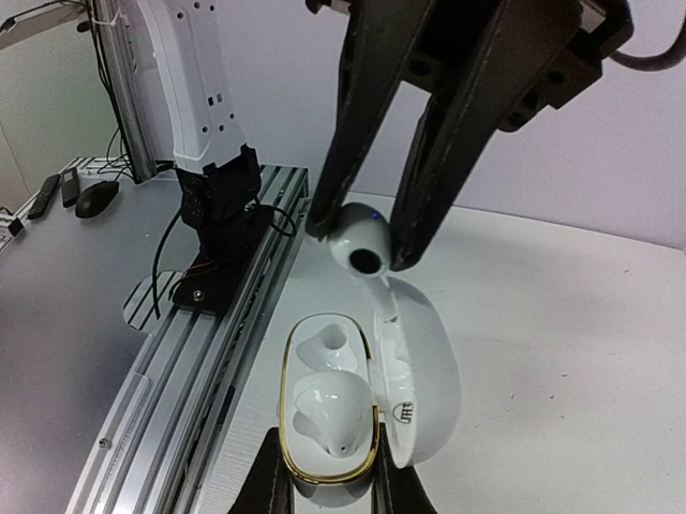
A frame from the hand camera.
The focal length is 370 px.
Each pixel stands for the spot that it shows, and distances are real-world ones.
(1) How far is pixel column 95, row 131 to pixel column 122, row 409?
Solution: 1104 millimetres
(2) Which sits further from the lens, pixel column 364, row 437 or pixel column 57, row 56?
Solution: Pixel column 57, row 56
(3) Tell me the distance between pixel column 146, row 218 and pixel column 420, row 183.
Solution: 570 millimetres
(4) From the camera, how far is pixel column 317, row 368?
Solution: 86 millimetres
(5) Give the 3D distance separating pixel column 364, row 437 and pixel column 57, row 56.
Solution: 1383 millimetres
(6) What's the distance from my viewpoint to pixel column 122, row 409?
Solution: 311 millimetres
